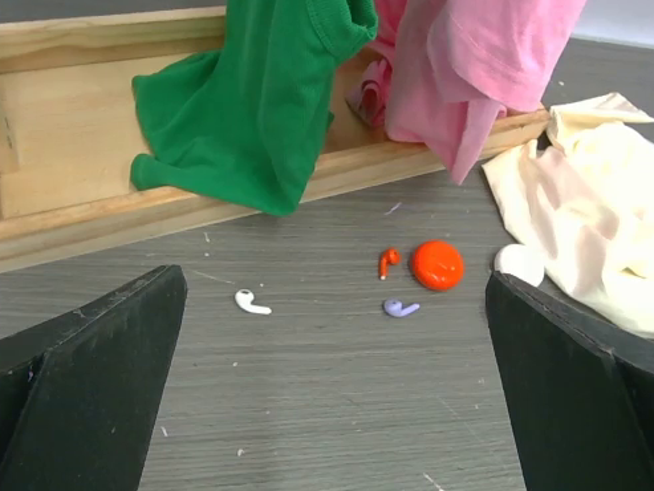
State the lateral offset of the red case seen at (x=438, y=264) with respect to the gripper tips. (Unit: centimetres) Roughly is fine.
Right 9 cm.

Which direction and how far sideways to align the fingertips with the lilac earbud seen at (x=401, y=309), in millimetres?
Right 55 mm.

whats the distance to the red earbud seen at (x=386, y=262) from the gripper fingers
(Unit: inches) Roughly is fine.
~13 in.

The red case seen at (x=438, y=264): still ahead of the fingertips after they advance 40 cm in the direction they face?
No.

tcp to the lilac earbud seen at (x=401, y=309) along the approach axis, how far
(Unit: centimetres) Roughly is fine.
~15 cm.

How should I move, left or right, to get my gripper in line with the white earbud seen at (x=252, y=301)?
Left.

